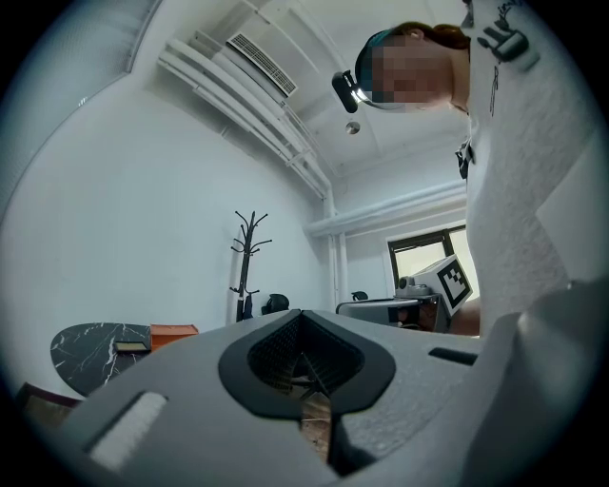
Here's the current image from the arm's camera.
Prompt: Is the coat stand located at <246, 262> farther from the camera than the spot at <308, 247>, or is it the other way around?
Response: The spot at <308, 247> is more distant.

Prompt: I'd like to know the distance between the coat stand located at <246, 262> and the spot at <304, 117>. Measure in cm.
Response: About 224.7 centimetres apart.

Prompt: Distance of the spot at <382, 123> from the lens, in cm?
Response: About 174.6 centimetres.

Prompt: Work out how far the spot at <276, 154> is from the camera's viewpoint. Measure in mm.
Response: Approximately 2156 millimetres.

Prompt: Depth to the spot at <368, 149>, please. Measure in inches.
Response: Depth: 87.5 inches.

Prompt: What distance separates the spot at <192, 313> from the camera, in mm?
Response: It's about 850 millimetres away.

